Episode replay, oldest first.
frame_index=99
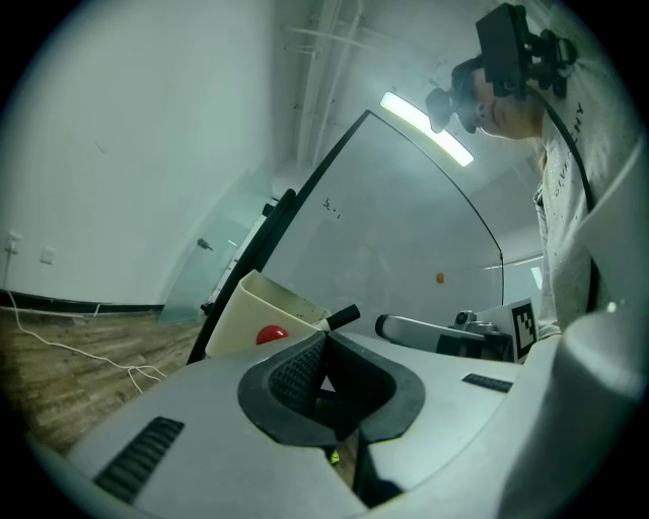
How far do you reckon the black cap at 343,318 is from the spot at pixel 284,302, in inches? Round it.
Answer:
around 3 inches
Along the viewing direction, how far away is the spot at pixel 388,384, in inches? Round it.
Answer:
around 2 inches
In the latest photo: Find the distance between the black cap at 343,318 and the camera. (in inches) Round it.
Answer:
around 7 inches
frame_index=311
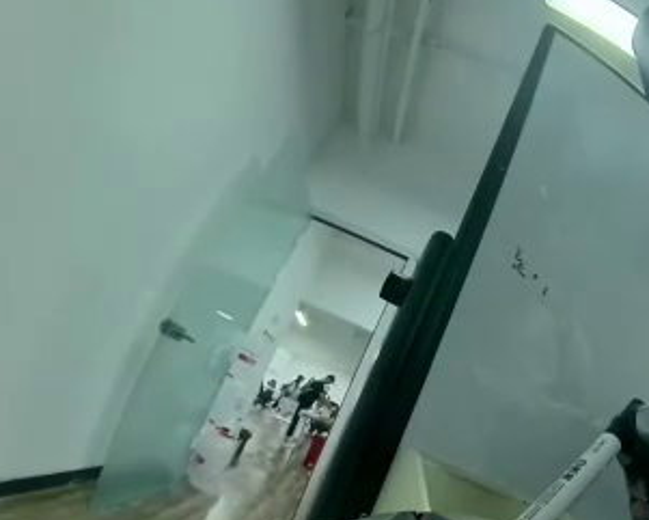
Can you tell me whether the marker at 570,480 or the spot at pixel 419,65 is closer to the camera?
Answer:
the marker at 570,480
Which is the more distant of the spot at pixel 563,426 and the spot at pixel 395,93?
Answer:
the spot at pixel 395,93
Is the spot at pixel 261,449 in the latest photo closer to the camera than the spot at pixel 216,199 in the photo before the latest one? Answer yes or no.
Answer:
no
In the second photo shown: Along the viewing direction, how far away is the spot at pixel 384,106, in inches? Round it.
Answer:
around 118 inches
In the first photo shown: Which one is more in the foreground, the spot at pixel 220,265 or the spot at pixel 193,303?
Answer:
the spot at pixel 193,303
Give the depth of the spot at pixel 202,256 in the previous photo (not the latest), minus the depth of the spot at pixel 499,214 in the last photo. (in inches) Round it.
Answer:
55 inches
